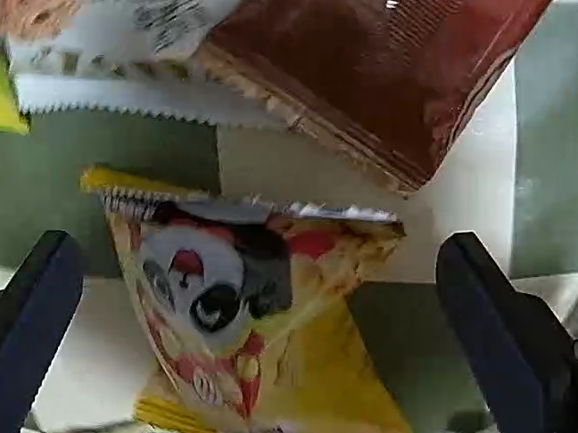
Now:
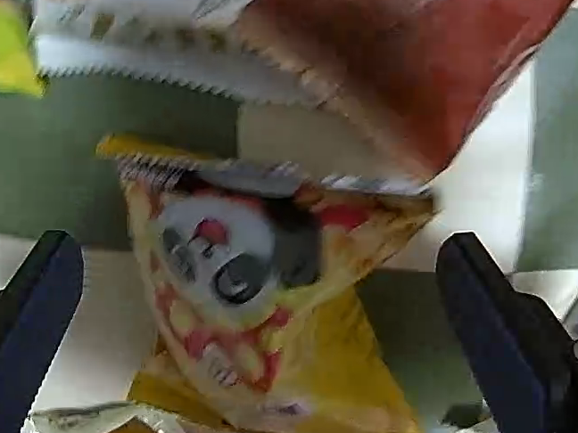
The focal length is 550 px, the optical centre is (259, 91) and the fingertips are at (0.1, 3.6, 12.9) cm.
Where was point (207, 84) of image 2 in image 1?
[178, 113]
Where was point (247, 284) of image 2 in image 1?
[221, 313]
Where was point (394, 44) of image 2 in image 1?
[361, 60]
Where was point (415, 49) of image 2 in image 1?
[383, 62]
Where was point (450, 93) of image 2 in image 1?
[426, 104]
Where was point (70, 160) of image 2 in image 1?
[59, 194]
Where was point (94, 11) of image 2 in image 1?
[60, 51]
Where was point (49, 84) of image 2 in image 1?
[31, 121]
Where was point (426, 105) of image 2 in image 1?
[400, 119]
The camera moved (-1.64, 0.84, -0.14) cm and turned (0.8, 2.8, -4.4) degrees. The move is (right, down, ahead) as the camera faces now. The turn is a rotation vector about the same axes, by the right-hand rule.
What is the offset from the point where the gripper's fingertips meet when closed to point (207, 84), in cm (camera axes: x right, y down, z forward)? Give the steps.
Same point in image 1: (178, 113)
Lens distortion: small
Without the rotation = (178, 113) rotated by (-0.8, -2.8, 4.4) degrees = (149, 114)
Disparity in x = 149 - 207 = -58 px
Pixels from centre = 149 - 259 = -110 px
Depth = (focal length × move right - pixels from centre × move ahead) / disparity = (550 × (-1.64) - (-110) × (-0.14)) / (-58) = (-902 - 15.4) / (-58) = -917.4 / (-58) = 15.8 cm
Right of the camera = (x - centre x) × depth / focal length = (207 - 259) × 15.8 / 550 = -1.5 cm
Down from the camera = (y - centre y) × depth / focal length = (84 - 91) × 15.8 / 550 = -0.2 cm
Offset = (right, down, depth) - fingertips = (-1.5, -0.2, 15.8) - (0.1, 3.6, 12.9) = (-1.6, -3.8, 2.9) cm
Would the fingertips close on that exact spot? no
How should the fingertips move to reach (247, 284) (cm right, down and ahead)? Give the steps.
Same point in image 1: (221, 313)
Lens distortion: significant, but it mostly cancels in the depth
Without the rotation = (221, 313) rotated by (-0.8, -2.8, 4.4) degrees = (176, 319)
Disparity in x = 176 - 247 = -71 px
Pixels from centre = 176 - 259 = -83 px
Depth = (focal length × move right - pixels from centre × move ahead) / disparity = (550 × (-1.64) - (-83) × (-0.14)) / (-71) = (-902 - 11.62) / (-71) = -913.62 / (-71) = 12.9 cm
Right of the camera ≈ -0.3 cm
Down from the camera ≈ 4.7 cm
Offset = (right, down, depth) - fingertips = (-0.3, 4.7, 12.9) - (0.1, 3.6, 12.9) = (-0.4, 1.1, 0.0) cm
Would the fingertips close on that exact spot? maybe
